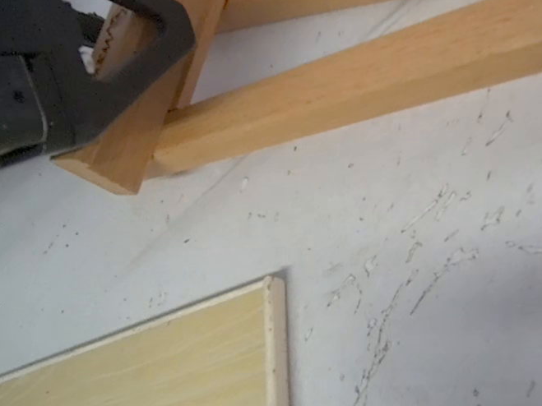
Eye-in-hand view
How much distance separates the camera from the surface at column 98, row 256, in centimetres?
Maybe 27.5 centimetres.

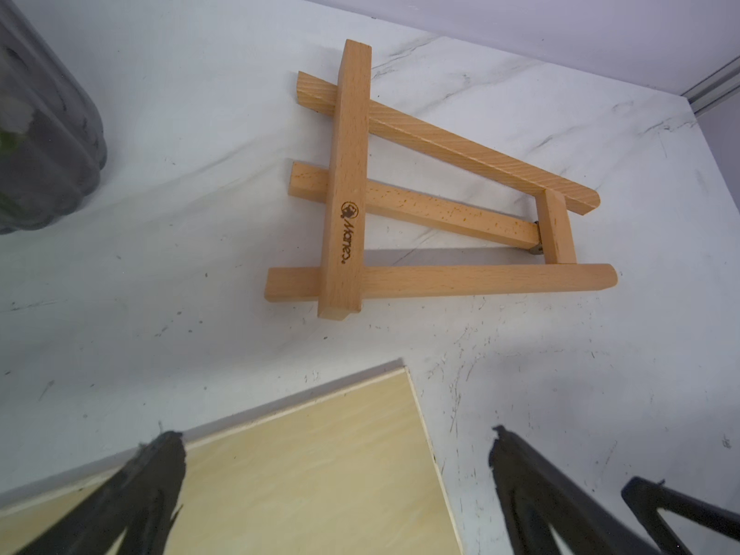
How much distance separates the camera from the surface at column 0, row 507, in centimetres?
Maybe 13.1 centimetres.

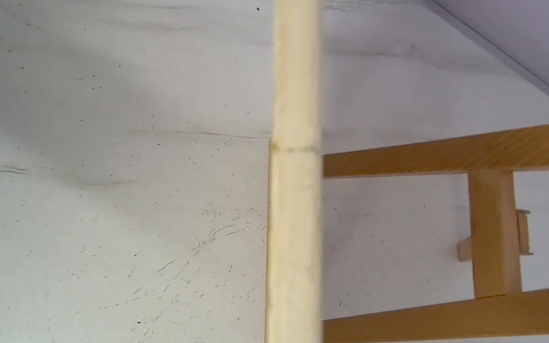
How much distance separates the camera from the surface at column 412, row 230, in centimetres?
Maybe 41.9 centimetres.

